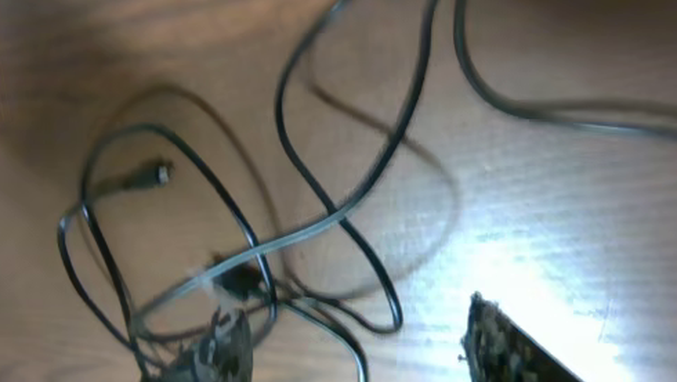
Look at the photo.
1. what depth is point <521, 101> at
[inches] Digits only.
6.5
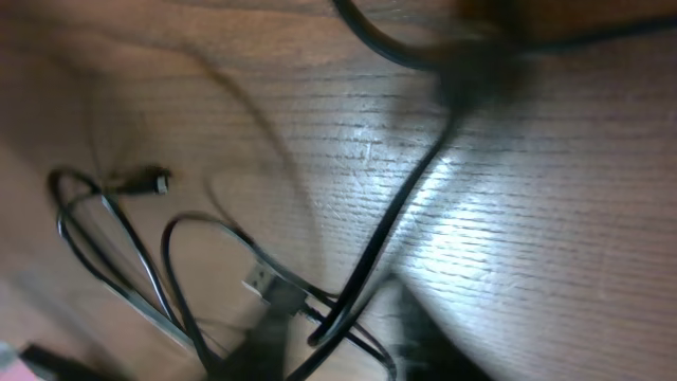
2. what depth is point <303, 173> at
[inches] Digits only.
5.5
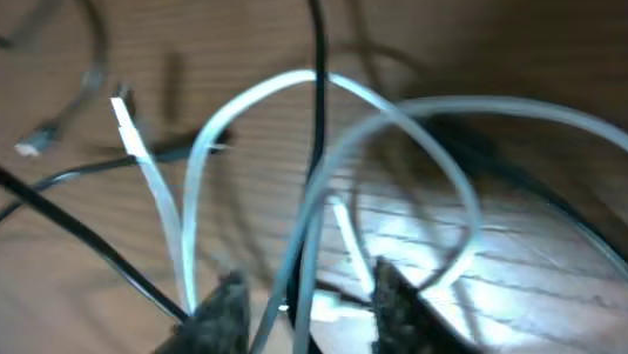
3. what depth is point <601, 264> at
[inches] Digits only.
4.1
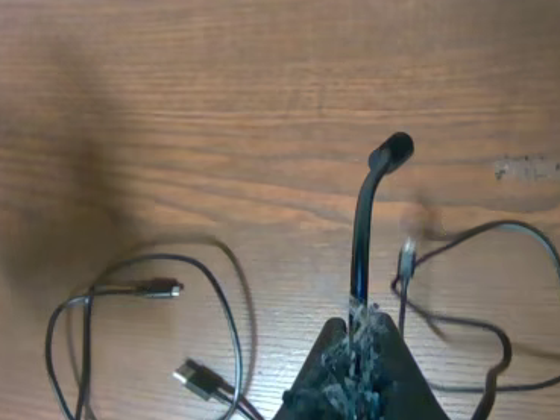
4. what depth is point <500, 129> at
[inches] Digits only.
12.9
